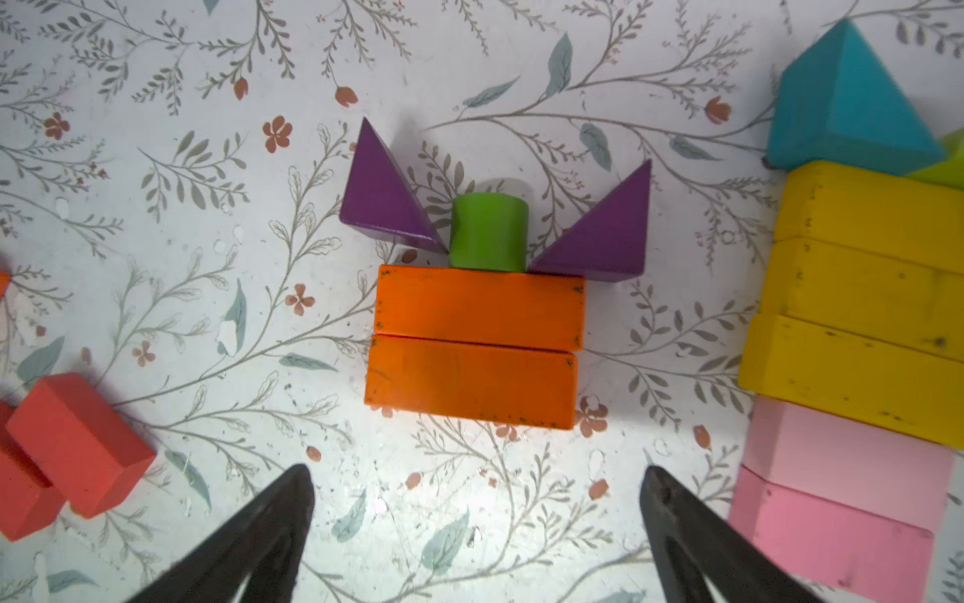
**Question:** How wide is the small lime-green cylinder, so I know how far to open the claw (cm)?
**Answer:** About 3.3 cm across.

**Question:** Which one is less deep in the scene, the small lime-green cylinder or the floral-patterned table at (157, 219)?
**Answer:** It's the small lime-green cylinder.

**Question:** What is the distance between the camera and the teal triangular block (cm)?
**Answer:** 12.0 cm, roughly.

